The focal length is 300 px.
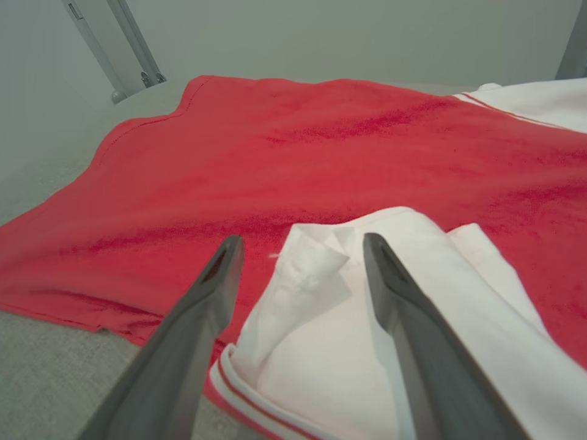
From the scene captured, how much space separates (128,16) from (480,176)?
97.2 cm

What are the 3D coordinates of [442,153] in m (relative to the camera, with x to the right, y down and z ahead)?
(0.104, -0.047, 0.209)

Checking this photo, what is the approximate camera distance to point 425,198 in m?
0.180

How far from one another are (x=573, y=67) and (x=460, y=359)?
0.589 metres

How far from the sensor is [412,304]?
77mm

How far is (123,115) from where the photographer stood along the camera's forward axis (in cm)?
39.2

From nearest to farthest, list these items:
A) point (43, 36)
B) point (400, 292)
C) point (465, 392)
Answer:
point (465, 392) < point (400, 292) < point (43, 36)

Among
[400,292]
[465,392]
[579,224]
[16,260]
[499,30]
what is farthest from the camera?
[499,30]

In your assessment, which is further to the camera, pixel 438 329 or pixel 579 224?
pixel 579 224

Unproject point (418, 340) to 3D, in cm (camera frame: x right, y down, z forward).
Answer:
(2.9, 2.8, 7.0)

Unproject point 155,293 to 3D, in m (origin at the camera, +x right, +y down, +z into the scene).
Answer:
(-0.077, 0.041, 0.167)

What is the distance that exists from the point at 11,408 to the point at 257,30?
2.303ft

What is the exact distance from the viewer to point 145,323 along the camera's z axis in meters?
0.164

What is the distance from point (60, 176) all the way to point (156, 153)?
0.120 m

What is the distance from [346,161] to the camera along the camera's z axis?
8.83 inches

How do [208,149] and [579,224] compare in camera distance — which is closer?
[579,224]

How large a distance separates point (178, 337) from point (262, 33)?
2.320ft

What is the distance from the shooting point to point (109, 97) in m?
0.838

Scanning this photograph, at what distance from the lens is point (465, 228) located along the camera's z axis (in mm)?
162

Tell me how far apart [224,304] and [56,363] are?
148 mm

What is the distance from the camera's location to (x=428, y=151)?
8.38 inches

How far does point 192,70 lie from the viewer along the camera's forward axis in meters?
0.805

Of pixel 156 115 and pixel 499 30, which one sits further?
pixel 499 30
